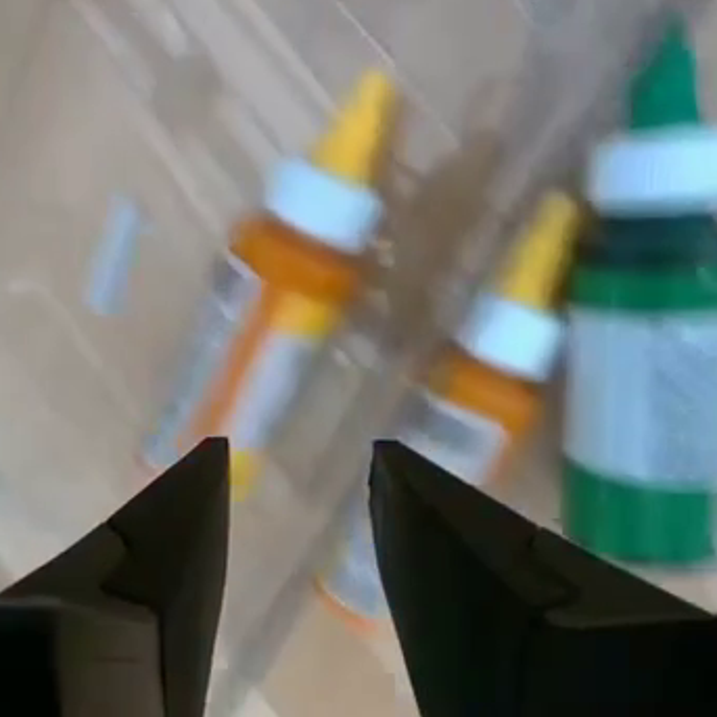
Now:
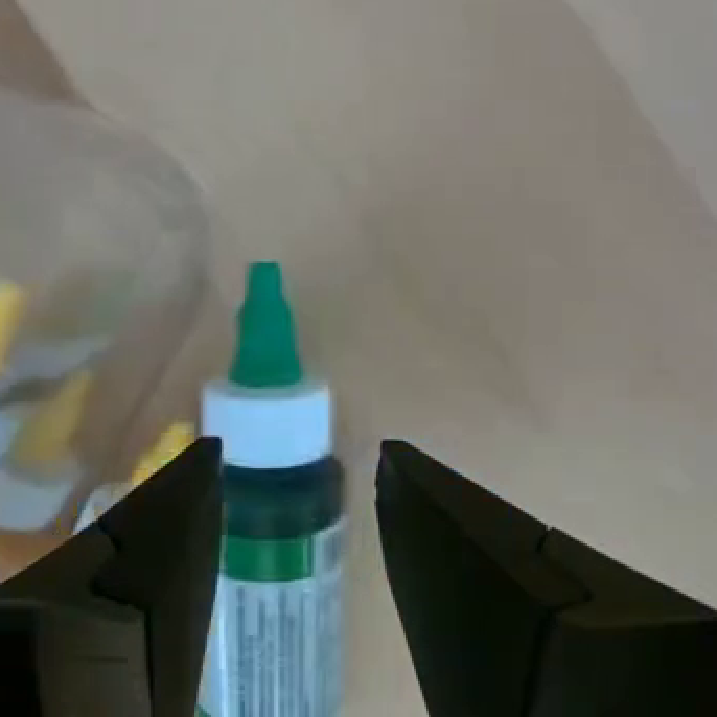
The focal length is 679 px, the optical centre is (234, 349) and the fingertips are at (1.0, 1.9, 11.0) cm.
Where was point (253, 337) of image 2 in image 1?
[653, 84]
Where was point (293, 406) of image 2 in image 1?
[688, 148]
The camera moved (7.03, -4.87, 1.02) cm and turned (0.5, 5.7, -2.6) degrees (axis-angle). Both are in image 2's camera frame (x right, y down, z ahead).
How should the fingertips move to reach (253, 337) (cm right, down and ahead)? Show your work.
Match in image 1: (653, 84)
Lens distortion: small
Without the rotation = (653, 84) rotated by (-0.5, -5.7, 2.6) degrees = (574, 122)
Disparity in x = 574 - 253 = 321 px
Pixels from centre = 574 - 234 = 340 px
Depth = (focal length * move right - pixels from centre * move ahead) / disparity = (679 * 7.03 - 340 * 1.02) / 321 = (4773.37 - 346.8) / 321 = 4426.57 / 321 = 13.8 cm
Right of the camera = (x - centre x) * depth / focal length = (253 - 234) * 13.8 / 679 = 0.4 cm
Down from the camera = (y - centre y) * depth / focal length = (337 - 349) * 13.8 / 679 = -0.2 cm
From the fingertips = (right, down, depth) - fingertips = (0.4, -0.2, 13.8) - (1.0, 1.9, 11.0) = (-0.6, -2.1, 2.8) cm
Would the fingertips close on that exact spot? no
